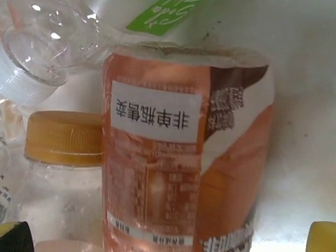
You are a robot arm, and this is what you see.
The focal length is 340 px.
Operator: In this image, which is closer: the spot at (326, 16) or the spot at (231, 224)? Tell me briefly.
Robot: Should be the spot at (231, 224).
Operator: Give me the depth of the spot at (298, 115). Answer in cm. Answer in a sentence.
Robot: Its depth is about 13.9 cm.
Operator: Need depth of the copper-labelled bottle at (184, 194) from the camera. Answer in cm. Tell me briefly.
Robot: Depth: 9.8 cm.
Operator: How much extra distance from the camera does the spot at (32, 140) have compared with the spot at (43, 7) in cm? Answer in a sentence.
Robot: The gap is 2.0 cm.
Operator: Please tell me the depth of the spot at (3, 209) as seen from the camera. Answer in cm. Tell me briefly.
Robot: Around 17.4 cm.
